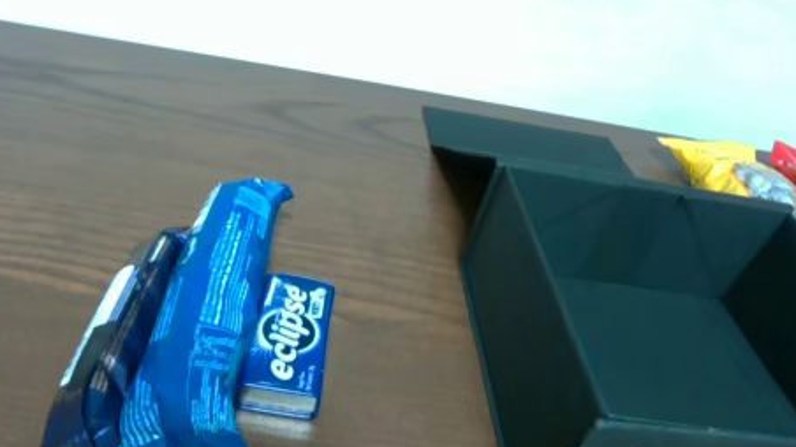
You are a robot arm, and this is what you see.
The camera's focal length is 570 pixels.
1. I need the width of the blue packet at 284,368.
Probably around 35 mm.
